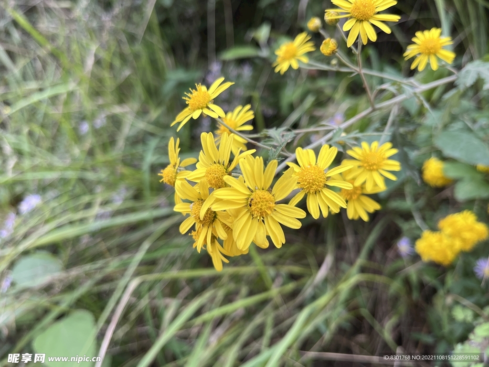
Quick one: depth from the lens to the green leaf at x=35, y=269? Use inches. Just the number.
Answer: 6.8
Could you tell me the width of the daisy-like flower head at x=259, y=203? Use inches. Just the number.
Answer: 0.9
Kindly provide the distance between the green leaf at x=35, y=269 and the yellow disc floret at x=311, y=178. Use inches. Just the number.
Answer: 6.0
